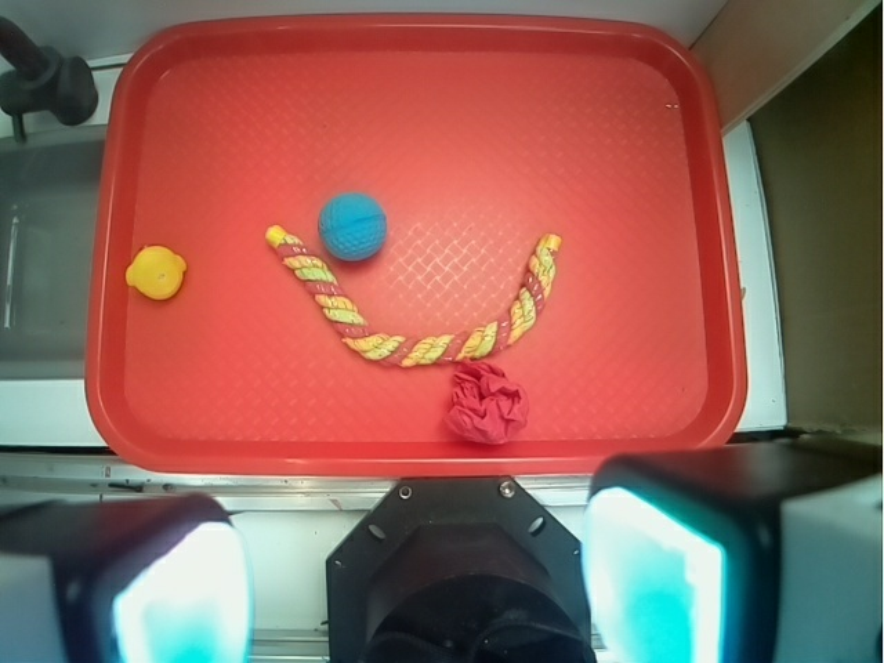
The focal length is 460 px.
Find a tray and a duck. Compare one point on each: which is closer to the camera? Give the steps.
Tray: at (415, 82), depth ≈ 30.1 cm
Duck: at (156, 271), depth ≈ 26.7 cm
Compare the depths: 26.7 < 30.1
Closer to the camera: duck
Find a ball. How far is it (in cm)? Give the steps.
Position in the image: (354, 227)
Opposite edges: (353, 192), (353, 261)
Size in pixels = 261 − 192 = 69 px
True size ≈ 3.8 cm
Depth = focal length × true size / size in pixels = 460 × 3.8 / 69 = 25.3 cm
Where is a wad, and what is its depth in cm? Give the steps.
Position in the image: (485, 404)
Opposite edges: (450, 397), (528, 411)
Size in pixels = √((528 − 450)² + (411 − 397)²) = 79 px
True size ≈ 4.3 cm
Depth = focal length × true size / size in pixels = 460 × 4.3 / 79 = 25.0 cm
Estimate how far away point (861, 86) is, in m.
0.213
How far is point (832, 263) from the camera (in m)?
0.257
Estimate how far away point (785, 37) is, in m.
0.229
